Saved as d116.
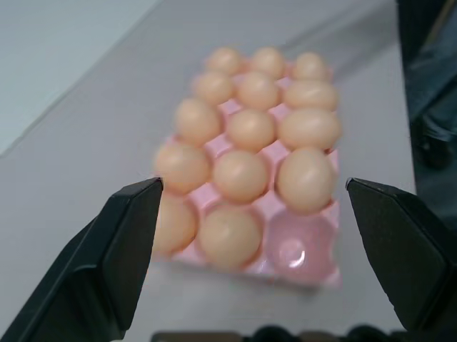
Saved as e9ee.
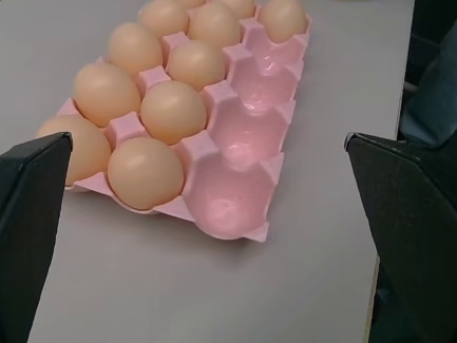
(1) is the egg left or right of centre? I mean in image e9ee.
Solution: Left.
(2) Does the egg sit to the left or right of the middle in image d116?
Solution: Right.
